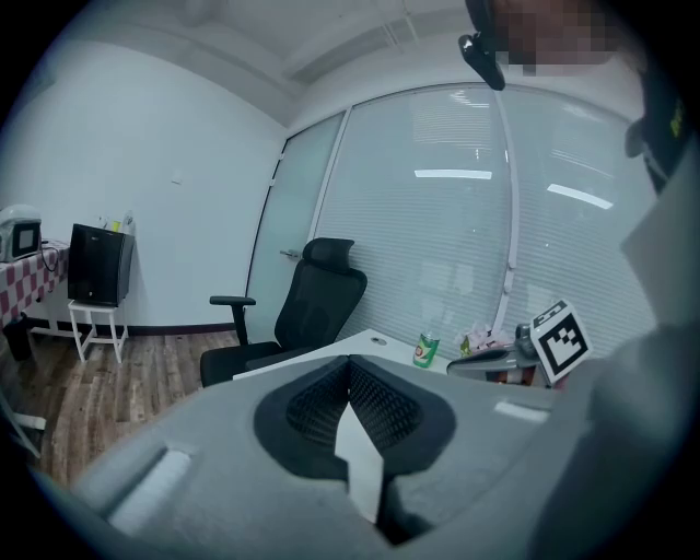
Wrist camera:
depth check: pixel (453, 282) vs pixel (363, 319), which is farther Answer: Pixel (363, 319) is the farther one.
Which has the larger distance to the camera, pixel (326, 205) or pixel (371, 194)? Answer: Pixel (326, 205) is the more distant one.
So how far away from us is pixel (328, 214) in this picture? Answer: It's 105.9cm away.
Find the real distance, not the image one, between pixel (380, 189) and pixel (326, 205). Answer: 39.2cm or so.
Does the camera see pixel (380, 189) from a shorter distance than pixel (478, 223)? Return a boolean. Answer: false
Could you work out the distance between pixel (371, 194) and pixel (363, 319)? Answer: 71.4cm or so.
